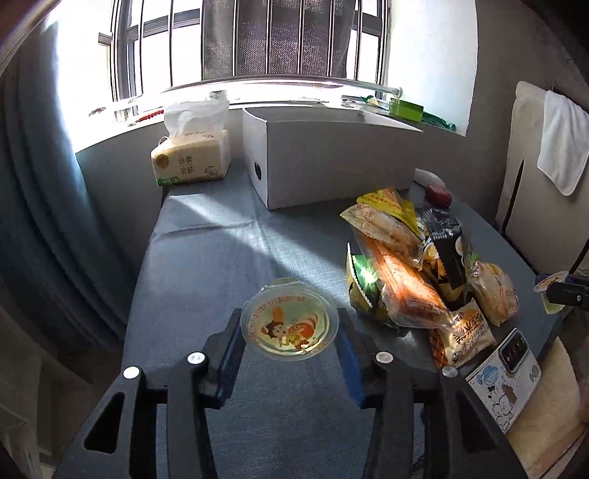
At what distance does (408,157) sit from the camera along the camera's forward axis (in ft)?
1.136

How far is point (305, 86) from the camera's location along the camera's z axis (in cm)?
79.8

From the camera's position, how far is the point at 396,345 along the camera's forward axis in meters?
0.158

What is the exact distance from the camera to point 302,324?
9.9 cm

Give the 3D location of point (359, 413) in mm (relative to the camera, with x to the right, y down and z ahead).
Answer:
(45, 115, 116)

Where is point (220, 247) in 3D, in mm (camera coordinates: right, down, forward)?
(-82, 8, 243)

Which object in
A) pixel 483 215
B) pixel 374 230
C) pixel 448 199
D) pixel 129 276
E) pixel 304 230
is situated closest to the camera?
pixel 374 230

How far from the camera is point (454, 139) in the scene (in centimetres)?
58.0

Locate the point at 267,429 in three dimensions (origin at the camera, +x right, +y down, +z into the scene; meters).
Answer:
(-0.017, 0.119, 0.107)

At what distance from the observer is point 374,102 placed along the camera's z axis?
0.754 metres

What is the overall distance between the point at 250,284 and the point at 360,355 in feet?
0.464

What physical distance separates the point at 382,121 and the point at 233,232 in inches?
15.58

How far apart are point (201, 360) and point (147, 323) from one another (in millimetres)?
134

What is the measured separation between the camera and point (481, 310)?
0.554 feet

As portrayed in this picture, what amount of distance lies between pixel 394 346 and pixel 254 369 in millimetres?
111

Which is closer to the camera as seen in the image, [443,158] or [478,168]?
[443,158]

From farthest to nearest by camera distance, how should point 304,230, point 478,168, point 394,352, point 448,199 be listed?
point 478,168
point 448,199
point 304,230
point 394,352

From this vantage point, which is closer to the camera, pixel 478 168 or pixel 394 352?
pixel 394 352

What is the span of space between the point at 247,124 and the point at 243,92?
1.961 ft

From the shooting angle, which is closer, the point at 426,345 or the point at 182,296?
the point at 426,345

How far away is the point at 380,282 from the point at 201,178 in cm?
34.8

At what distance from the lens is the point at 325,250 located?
0.810ft

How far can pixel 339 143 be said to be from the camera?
28.2 centimetres
